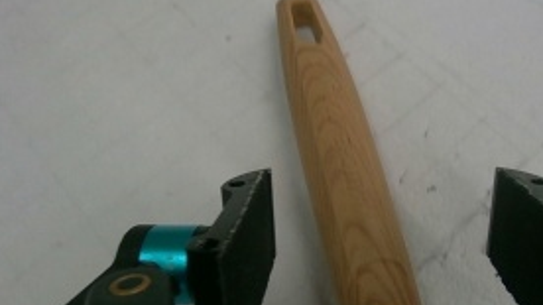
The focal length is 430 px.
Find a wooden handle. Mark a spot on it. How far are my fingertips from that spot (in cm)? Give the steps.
Where the fingertips would meet: pixel (371, 209), depth ≈ 11.2 cm
Wooden handle: pixel (362, 239), depth ≈ 11.4 cm
Forward = object depth − fingertip depth = 11.4 − 11.2 = 0.2 cm
Right of the fingertips ≈ -0.2 cm
Down from the fingertips ≈ 0.8 cm
Straight-line distance = √(forward² + right² + down²) = √(0.2² + (-0.2)² + 0.8²) = 0.8 cm
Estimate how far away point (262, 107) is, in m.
0.15
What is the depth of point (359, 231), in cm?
11.5
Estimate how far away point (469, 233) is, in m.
0.13
